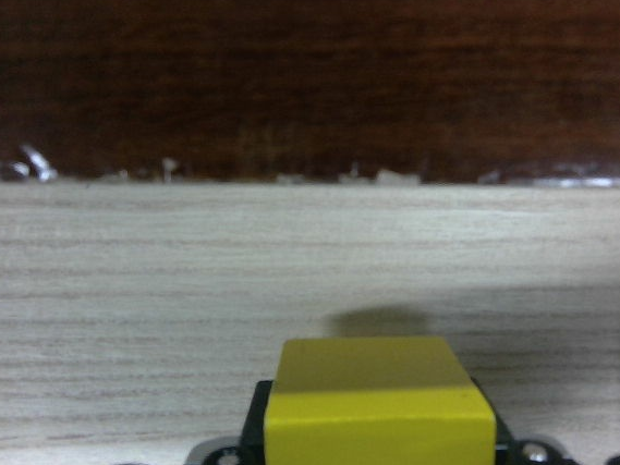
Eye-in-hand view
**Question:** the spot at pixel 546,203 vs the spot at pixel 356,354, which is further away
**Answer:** the spot at pixel 546,203

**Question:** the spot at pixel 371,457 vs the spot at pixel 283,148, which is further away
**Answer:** the spot at pixel 371,457

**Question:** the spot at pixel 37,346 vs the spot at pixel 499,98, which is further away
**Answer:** the spot at pixel 37,346

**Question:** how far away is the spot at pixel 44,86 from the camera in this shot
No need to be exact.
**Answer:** 78 mm

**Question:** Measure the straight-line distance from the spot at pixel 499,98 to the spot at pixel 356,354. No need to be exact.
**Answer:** 77 mm

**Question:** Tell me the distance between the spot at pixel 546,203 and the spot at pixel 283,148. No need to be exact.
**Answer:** 124 mm

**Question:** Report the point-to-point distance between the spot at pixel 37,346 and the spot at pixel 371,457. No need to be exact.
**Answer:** 121 mm

